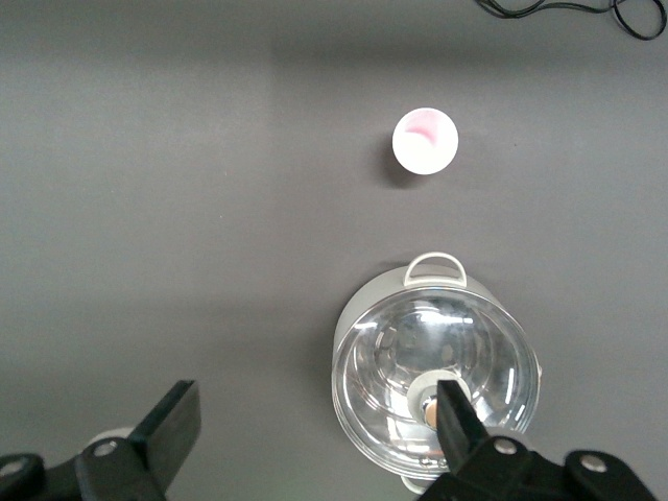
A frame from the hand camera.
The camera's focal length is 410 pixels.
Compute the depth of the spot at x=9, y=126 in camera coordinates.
0.577m
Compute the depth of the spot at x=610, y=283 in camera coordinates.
0.574m
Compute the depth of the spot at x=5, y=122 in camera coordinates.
0.577m
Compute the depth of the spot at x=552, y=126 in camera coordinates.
0.545m
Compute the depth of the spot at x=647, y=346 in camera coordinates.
0.585m
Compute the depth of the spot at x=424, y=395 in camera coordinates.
0.423m
